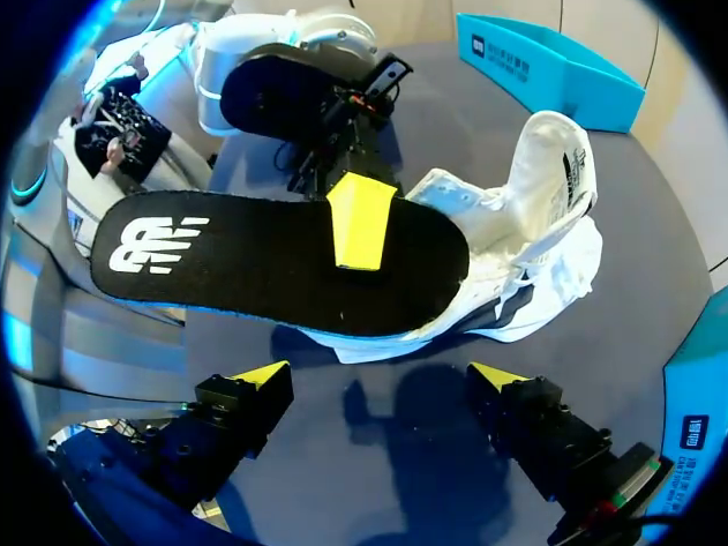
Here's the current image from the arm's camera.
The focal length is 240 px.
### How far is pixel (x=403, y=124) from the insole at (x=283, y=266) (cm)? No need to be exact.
34cm

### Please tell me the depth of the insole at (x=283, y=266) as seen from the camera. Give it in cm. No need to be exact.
9cm

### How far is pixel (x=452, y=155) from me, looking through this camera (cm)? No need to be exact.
28cm

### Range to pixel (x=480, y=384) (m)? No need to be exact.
0.08m

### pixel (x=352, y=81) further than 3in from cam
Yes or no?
yes

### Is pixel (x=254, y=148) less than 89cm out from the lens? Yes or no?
yes

